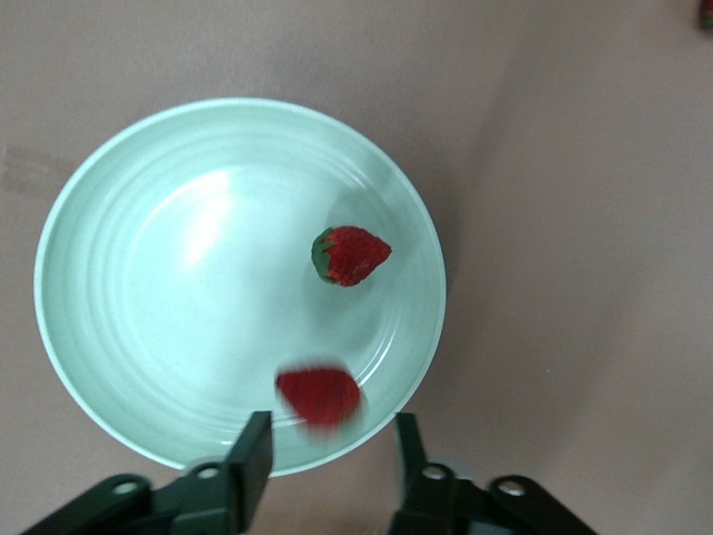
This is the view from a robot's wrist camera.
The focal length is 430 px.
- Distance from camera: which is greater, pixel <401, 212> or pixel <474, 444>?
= pixel <474, 444>
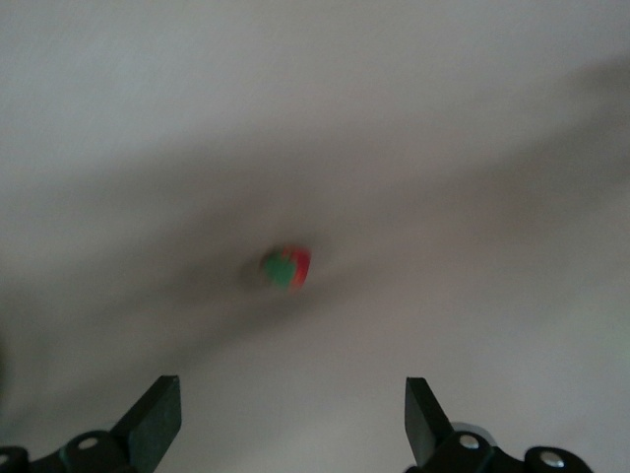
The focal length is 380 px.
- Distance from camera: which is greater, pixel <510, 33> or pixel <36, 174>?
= pixel <510, 33>
